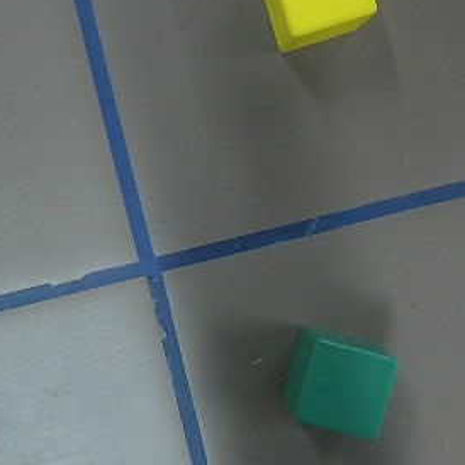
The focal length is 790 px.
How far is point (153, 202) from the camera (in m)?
0.488
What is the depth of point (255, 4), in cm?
47.1
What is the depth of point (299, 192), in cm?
48.6
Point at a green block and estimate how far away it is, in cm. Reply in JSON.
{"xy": [340, 387], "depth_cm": 44.6}
